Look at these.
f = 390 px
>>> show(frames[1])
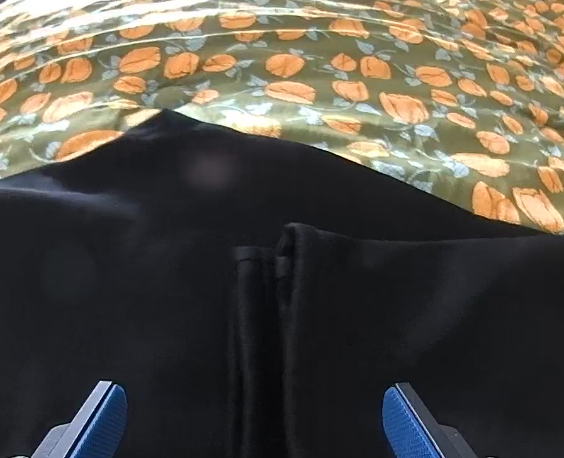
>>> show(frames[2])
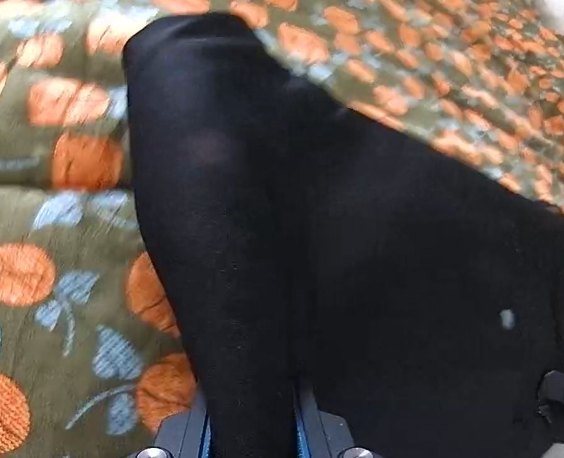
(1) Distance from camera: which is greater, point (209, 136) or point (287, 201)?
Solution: point (287, 201)
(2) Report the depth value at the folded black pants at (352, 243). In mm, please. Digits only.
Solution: 154
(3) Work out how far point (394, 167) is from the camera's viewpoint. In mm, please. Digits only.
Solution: 187
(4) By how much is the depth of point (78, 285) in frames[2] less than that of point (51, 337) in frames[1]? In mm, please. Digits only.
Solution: 24
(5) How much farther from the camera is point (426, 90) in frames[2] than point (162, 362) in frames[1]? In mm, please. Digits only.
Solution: 235
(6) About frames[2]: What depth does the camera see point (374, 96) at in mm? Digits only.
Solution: 321
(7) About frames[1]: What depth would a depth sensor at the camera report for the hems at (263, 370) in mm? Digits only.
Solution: 142
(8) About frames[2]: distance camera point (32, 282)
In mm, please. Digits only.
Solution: 123
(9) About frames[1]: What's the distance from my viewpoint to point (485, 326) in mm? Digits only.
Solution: 168
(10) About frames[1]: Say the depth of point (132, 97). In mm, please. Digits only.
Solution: 327
